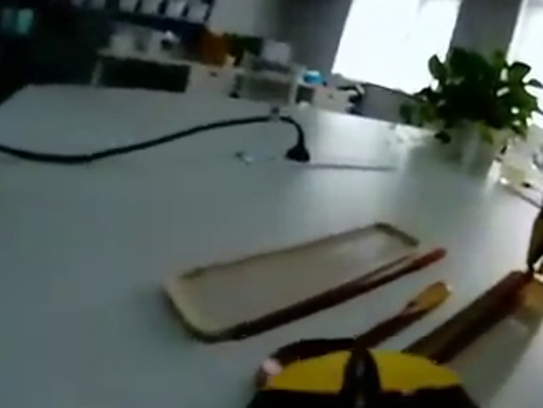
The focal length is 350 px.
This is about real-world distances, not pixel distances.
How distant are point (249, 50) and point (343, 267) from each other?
324.0cm

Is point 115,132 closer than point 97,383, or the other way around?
point 97,383

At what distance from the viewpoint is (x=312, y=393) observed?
7.7 centimetres

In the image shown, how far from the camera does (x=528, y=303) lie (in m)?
0.239

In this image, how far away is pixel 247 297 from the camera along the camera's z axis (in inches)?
8.47

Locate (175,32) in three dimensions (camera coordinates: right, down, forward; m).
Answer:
(-1.425, -2.256, 4.226)

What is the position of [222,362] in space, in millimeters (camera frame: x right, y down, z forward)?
(-29, 79, 163)

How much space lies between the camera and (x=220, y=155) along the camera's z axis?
48.0 centimetres

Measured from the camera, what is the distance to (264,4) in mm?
4587

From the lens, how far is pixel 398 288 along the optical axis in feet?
0.818

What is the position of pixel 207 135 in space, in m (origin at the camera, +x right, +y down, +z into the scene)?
(-0.111, -0.112, 0.574)

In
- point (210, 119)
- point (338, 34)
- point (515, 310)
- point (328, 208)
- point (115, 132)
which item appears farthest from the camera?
point (338, 34)

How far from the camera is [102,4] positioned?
364.0 centimetres

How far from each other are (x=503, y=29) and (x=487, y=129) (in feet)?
7.208

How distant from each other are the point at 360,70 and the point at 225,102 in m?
3.239

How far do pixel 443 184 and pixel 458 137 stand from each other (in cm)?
42.1

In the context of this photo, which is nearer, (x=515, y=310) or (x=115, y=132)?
(x=515, y=310)

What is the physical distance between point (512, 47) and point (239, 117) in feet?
8.443

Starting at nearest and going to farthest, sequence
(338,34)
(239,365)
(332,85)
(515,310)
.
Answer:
(239,365), (515,310), (332,85), (338,34)

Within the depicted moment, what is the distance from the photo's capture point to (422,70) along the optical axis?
297.8 centimetres

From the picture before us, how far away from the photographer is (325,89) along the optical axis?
10.315ft

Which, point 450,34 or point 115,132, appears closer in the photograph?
point 115,132

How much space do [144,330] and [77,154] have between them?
300 millimetres
